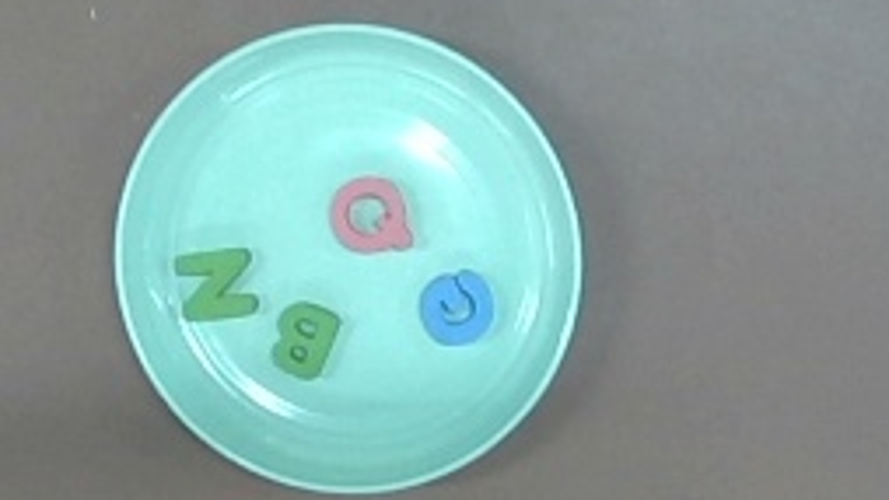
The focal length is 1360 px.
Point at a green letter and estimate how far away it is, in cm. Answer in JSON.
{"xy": [218, 267], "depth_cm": 59.5}
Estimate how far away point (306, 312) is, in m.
0.597
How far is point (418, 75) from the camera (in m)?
0.574
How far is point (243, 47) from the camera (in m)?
0.583
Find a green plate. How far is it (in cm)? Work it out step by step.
Position in the image: (344, 225)
Endpoints: (348, 26), (348, 491)
Size in pixels = 491 − 26 = 465 px
True size ≈ 19.8 cm
Distance = focal length × true size / size in pixels = 1360 × 19.8 / 465 = 57.9 cm
